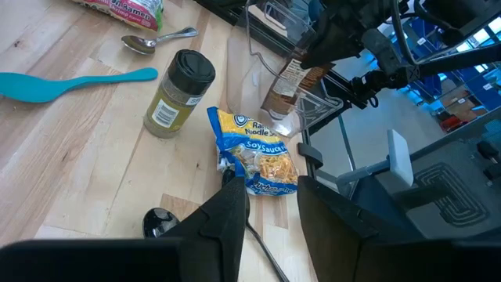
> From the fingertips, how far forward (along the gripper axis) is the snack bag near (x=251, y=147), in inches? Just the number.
8.4
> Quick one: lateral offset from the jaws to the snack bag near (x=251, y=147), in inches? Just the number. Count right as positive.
-0.5
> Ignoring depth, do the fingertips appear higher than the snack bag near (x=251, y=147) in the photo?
no
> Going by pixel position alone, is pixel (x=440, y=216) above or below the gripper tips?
below
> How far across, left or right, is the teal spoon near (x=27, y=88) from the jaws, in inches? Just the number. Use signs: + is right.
-9.0
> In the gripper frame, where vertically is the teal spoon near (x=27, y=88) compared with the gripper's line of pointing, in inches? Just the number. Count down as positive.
-0.9
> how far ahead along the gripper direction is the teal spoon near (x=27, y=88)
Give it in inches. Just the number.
5.8
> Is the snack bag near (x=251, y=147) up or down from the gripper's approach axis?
down
